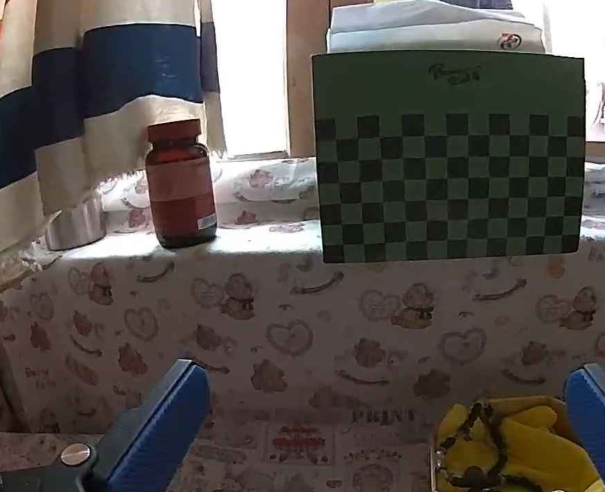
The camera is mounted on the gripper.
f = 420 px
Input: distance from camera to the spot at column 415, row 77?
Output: 22.9 cm
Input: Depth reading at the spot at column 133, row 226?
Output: 43.6 cm
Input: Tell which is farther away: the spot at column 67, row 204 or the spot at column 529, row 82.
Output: The spot at column 67, row 204
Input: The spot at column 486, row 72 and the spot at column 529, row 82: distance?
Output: 2.9 cm
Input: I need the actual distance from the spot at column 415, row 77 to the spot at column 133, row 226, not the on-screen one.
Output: 33.3 cm
